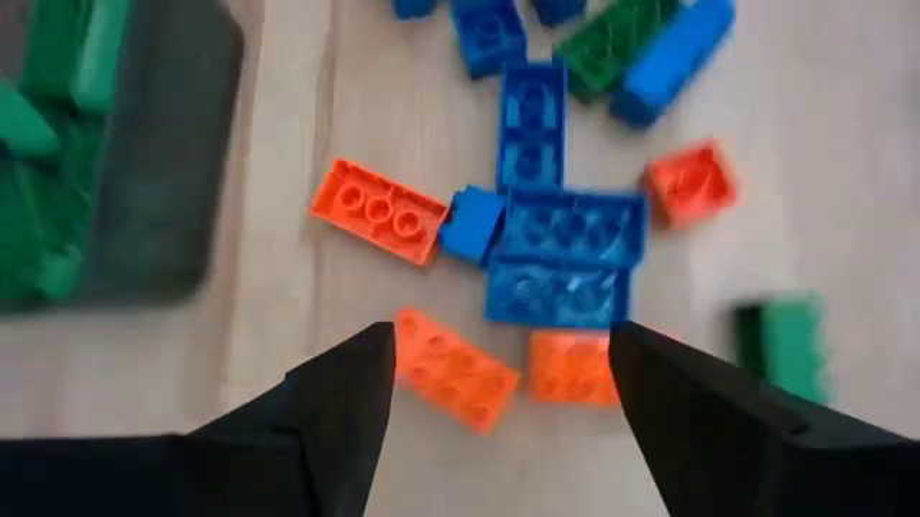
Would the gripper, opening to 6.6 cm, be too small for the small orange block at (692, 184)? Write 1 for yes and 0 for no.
0
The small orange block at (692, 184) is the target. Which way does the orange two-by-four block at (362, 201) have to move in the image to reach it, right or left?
right
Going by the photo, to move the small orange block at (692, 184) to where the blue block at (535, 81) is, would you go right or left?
left
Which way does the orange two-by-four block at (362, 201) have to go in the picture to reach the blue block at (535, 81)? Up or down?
up
